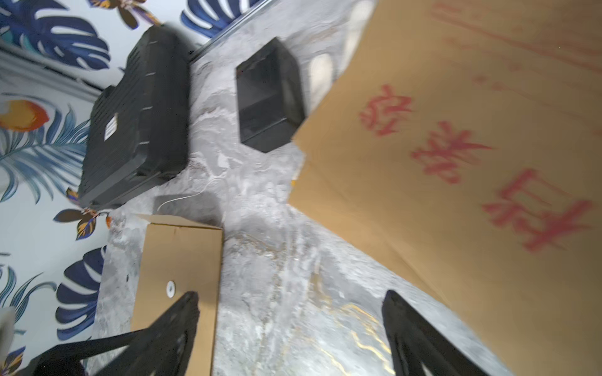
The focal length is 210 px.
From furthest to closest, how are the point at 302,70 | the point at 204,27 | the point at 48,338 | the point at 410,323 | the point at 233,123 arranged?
1. the point at 48,338
2. the point at 204,27
3. the point at 233,123
4. the point at 302,70
5. the point at 410,323

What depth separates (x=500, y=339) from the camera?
0.134 metres

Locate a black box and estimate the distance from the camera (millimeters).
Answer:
(268, 94), 233 millimeters

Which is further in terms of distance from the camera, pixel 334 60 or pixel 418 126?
pixel 334 60

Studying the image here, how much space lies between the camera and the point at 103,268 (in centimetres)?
55.2

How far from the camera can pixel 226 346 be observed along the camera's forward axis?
26.5 cm

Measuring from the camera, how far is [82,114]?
0.590 metres

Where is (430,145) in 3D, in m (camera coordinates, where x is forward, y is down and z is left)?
(0.168, -0.029, -0.111)

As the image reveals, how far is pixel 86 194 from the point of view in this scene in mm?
473

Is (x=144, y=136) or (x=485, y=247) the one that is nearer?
(x=485, y=247)

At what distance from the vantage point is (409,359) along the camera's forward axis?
0.261 feet

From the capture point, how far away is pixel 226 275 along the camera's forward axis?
0.287 metres

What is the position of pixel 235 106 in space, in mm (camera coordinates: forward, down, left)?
(341, -117, 91)

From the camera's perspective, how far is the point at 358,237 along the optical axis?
7.45 inches

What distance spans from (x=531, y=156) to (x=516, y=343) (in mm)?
110

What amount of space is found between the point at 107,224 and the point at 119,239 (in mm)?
150

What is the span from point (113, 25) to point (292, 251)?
1.864 ft

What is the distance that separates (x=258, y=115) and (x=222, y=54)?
0.757ft

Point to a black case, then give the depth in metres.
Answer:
[137, 120], 0.362 metres
